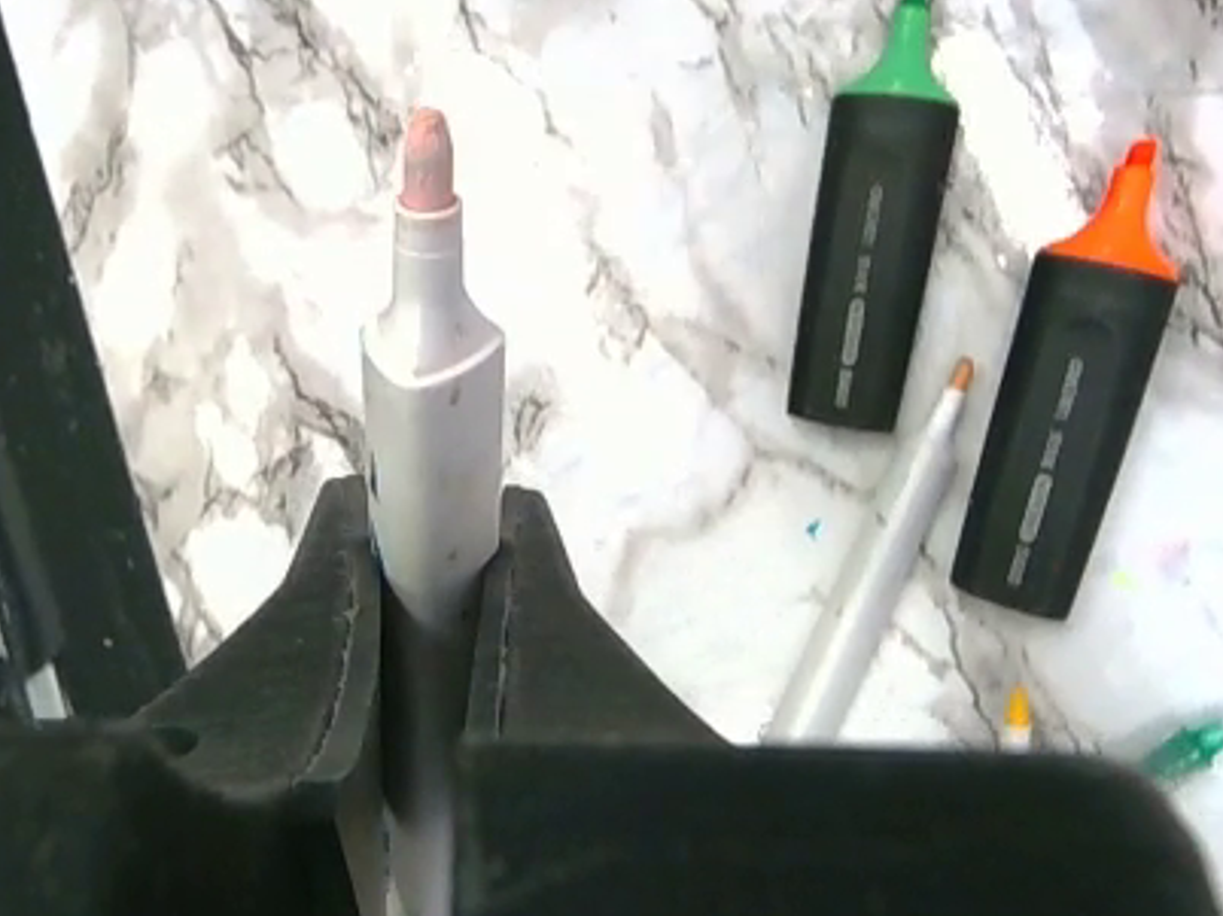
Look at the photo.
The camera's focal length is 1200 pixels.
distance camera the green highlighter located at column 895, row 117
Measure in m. Approximately 0.256 metres
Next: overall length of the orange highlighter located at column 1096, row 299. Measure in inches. Approximately 3.9 inches
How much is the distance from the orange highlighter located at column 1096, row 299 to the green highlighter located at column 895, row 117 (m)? Approximately 0.056 metres
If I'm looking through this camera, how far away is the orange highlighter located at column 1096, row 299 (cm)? Approximately 23.8 centimetres
